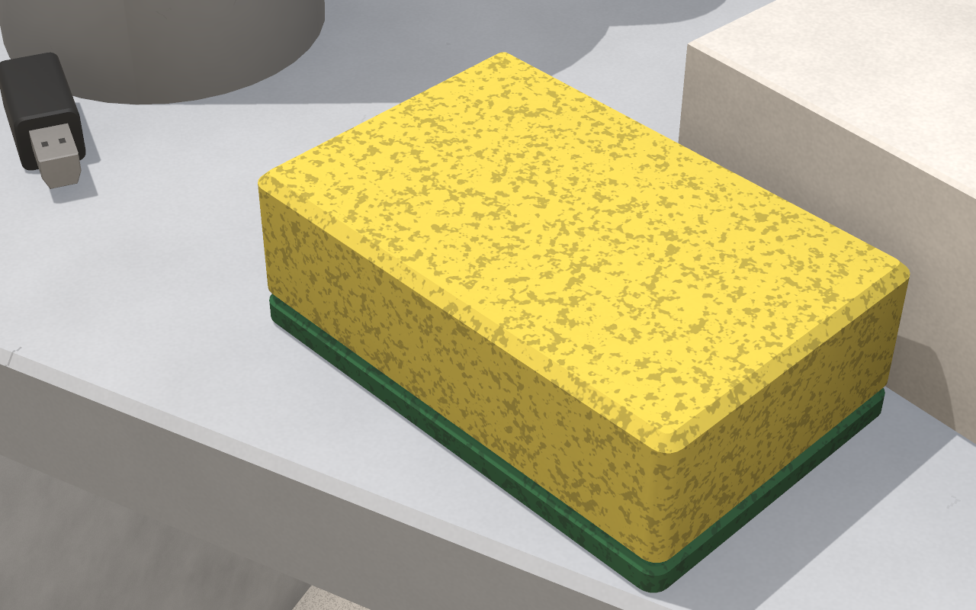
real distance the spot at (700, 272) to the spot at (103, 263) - 12 centimeters
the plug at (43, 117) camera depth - 35 centimeters
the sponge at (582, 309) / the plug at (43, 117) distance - 14 centimeters
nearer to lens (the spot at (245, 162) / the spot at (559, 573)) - The spot at (559, 573)
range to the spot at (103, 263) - 33 centimeters
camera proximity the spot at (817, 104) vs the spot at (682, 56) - The spot at (817, 104)
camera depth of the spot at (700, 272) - 28 centimeters
